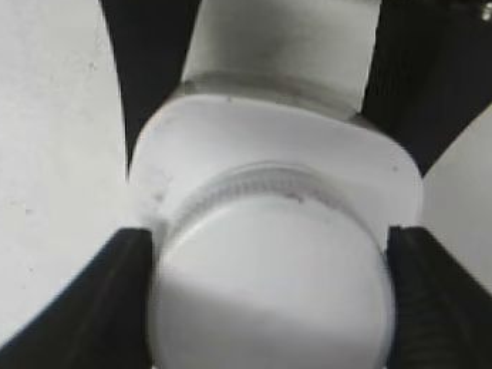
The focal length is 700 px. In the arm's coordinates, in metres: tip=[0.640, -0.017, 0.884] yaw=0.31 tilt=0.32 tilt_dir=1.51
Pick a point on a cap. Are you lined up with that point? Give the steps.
Cap: at (270, 314)
Where the gripper would land: (272, 284)
Gap right in the image ≈ -0.003 m
Gap up in the image ≈ 0.003 m
Image right, in the arm's axes = (cos(yaw), sin(yaw)) = (cos(0.31), sin(0.31)) = (0.952, 0.305)
Image up, in the arm's axes = (-sin(yaw), cos(yaw)) = (-0.305, 0.952)
Move = gap right * image right + gap up * image up = -0.003 * (0.952, 0.305) + 0.003 * (-0.305, 0.952) = (-0.004, 0.002) m
Target = tip + move = (0.640, -0.017) + (-0.004, 0.002) = (0.636, -0.015) m
Length of the move = sqrt((-0.004)^2 + 0.002^2) = 0.004 m
Lined up (within 0.02 m)? 0.004 < 0.02, so yes
